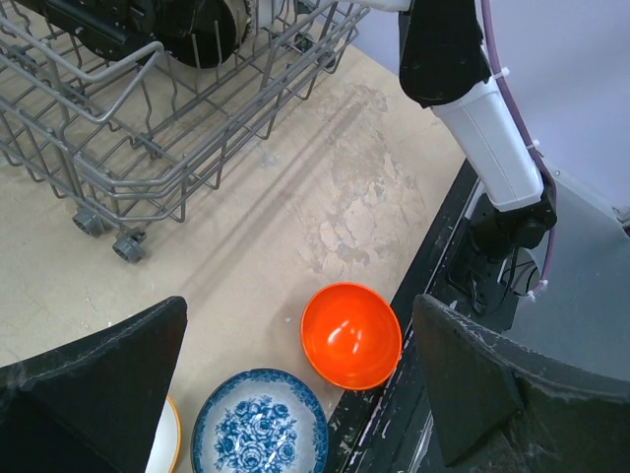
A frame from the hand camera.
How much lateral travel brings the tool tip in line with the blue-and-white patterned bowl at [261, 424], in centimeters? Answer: Maybe 5cm to the left.
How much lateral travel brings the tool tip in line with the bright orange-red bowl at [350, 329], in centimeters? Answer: Maybe 4cm to the right.
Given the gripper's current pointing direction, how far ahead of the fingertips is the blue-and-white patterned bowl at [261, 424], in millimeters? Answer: About 38mm.
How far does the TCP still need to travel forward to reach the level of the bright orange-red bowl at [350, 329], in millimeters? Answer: 136mm ahead.
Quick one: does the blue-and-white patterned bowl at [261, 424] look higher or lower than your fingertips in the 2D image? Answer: In the 2D image, the blue-and-white patterned bowl at [261, 424] appears lower than the fingertips.
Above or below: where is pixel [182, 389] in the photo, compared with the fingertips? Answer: In the photo, pixel [182, 389] is below the fingertips.
